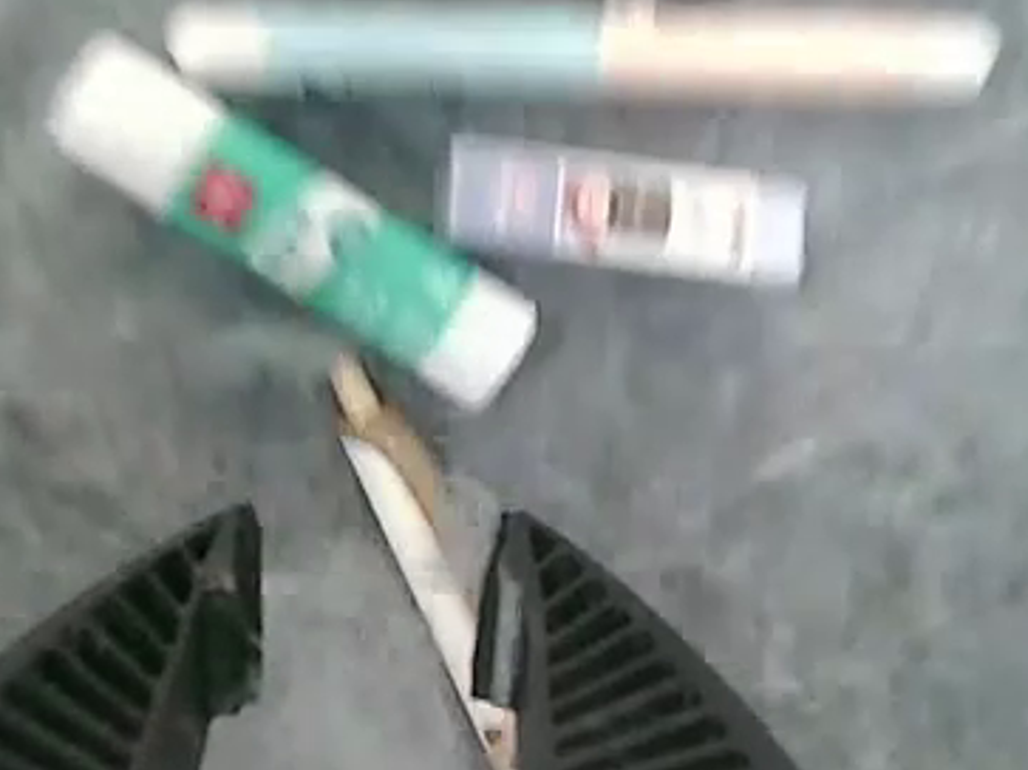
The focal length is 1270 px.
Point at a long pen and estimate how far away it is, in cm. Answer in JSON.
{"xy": [573, 49], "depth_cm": 21.5}
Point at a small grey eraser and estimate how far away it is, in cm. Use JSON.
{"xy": [624, 210], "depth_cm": 20.6}
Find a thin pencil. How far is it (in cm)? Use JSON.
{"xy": [417, 533], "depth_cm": 20.9}
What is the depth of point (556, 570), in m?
0.126
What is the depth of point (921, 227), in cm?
22.5
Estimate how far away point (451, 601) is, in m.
0.209
